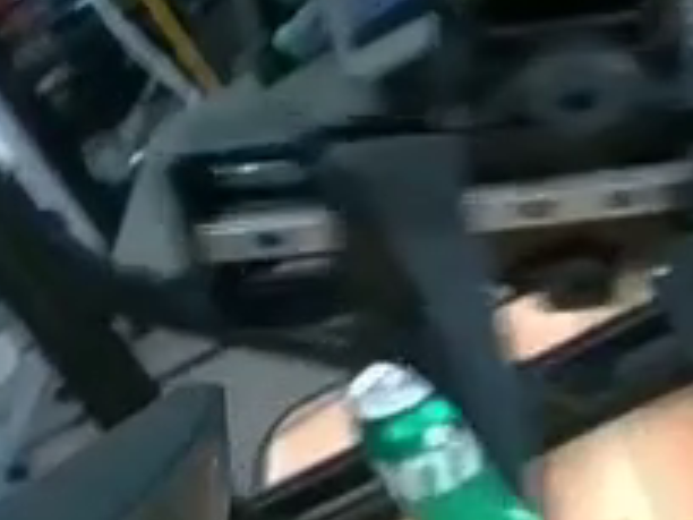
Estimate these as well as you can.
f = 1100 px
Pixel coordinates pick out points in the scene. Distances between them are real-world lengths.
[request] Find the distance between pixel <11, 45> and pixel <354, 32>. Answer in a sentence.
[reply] That's roughly 2864 mm.
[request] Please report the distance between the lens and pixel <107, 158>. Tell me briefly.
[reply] 3786 mm.
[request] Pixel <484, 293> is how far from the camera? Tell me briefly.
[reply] Estimated at 214 mm.
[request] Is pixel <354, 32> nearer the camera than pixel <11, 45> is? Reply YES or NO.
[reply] YES
